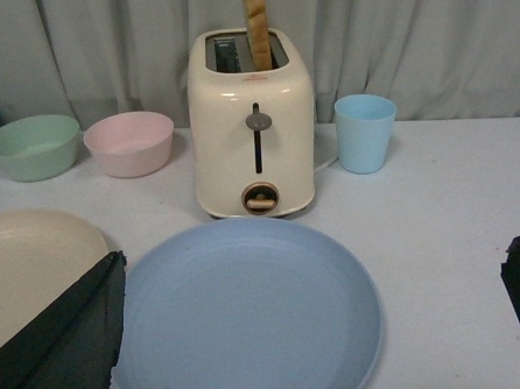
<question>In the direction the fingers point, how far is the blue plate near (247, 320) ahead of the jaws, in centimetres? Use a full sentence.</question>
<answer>Projected onto the approach axis, the distance from the fingertips to the blue plate near (247, 320) comes to 19.1 cm.</answer>
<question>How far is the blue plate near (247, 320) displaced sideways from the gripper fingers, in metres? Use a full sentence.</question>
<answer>In the left-right direction, the blue plate near (247, 320) is displaced from the claw by 0.017 m left.</answer>
